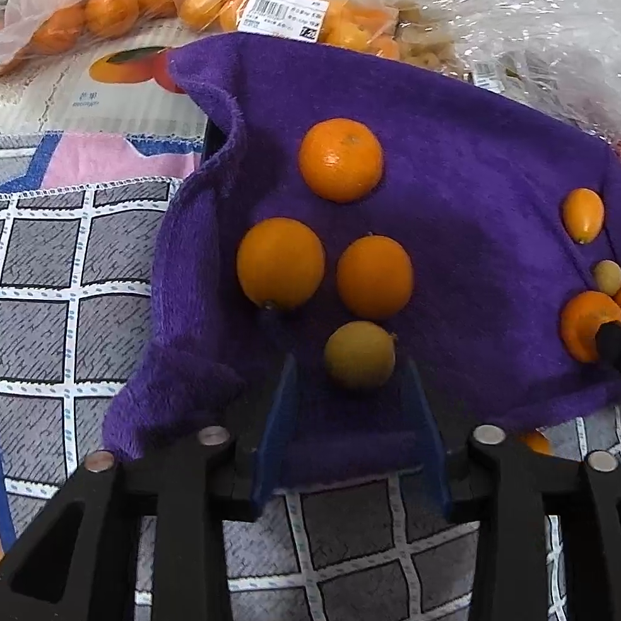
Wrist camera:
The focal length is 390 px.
Edge to edge, the orange at (341, 156) spans 39 mm.
The depth of the small round brownish-green fruit at (358, 350) is 130 mm.
From the image, the width of the small round brownish-green fruit at (358, 350) is estimated at 25 mm.
The distance from the camera to the orange at (341, 156) is 168 mm.
As the crow flies, the orange at (341, 156) to the small round brownish-green fruit at (358, 350) is 86 mm.
